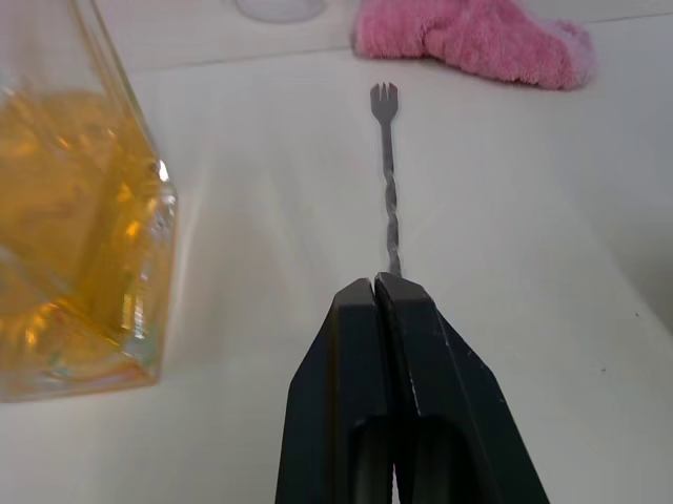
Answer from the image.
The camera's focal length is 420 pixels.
Under 33 centimetres from the camera, the pink cloth seen at 473,39?
=> Yes
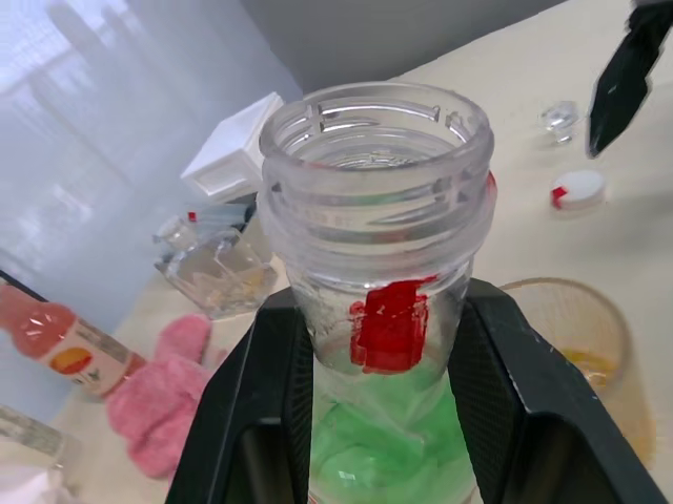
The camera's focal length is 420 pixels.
Under 30 centimetres from the camera, the juice bottle seen at 79,344?
=> No
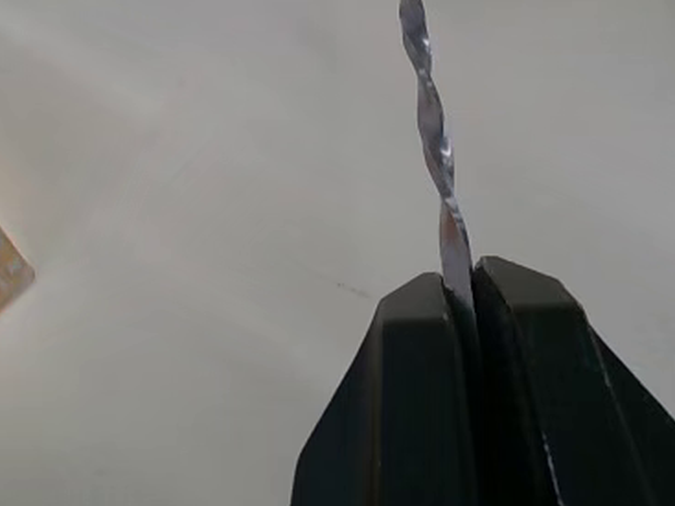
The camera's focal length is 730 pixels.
Under 12 centimetres from the camera, the spot at pixel 262,111?
=> No
